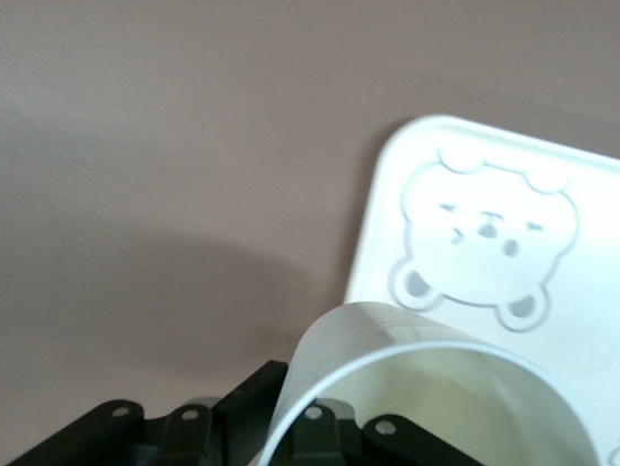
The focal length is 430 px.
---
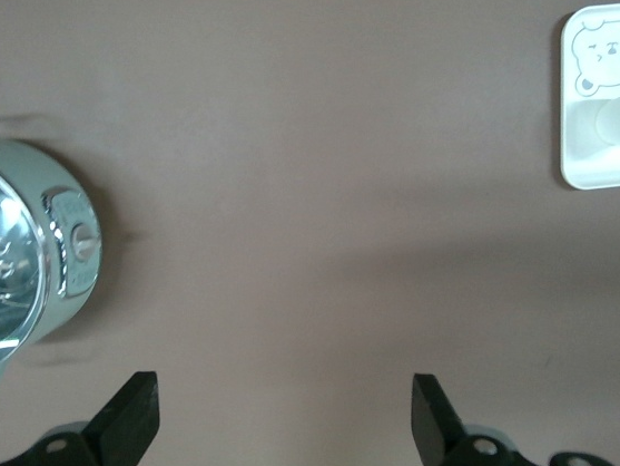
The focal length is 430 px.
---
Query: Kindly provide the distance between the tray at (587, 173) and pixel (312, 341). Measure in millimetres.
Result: 424 millimeters
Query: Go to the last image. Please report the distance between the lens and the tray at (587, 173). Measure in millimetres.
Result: 556 millimeters
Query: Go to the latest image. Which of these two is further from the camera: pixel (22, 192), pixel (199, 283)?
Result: Pixel (199, 283)
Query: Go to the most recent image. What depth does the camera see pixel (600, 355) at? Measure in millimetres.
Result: 604 millimeters
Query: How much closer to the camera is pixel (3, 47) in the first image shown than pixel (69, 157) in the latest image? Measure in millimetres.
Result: 321 millimeters
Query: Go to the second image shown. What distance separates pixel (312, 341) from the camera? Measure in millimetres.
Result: 585 millimeters
